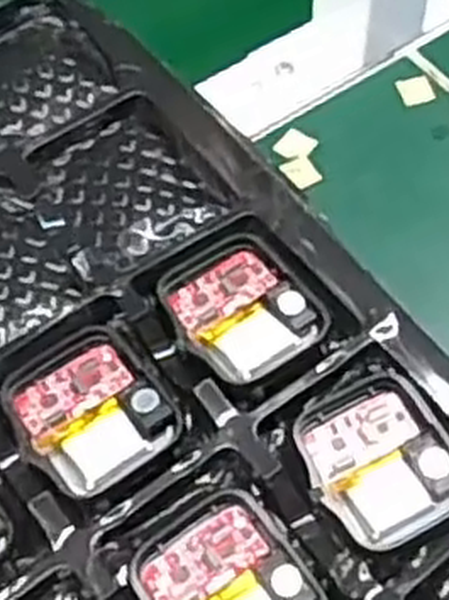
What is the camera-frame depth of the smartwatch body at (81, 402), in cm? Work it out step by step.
Opposite edges: (26, 455), (155, 368)
Actual span parallel to the image plane ≈ 4.1 cm
Span in the image = √((155 − 26)² + (455 − 368)²) = 156 px
Focal length ≈ 1020 px
Depth = focal length × actual span / span in the image = 1020 × 4.1 / 156 = 26.8 cm
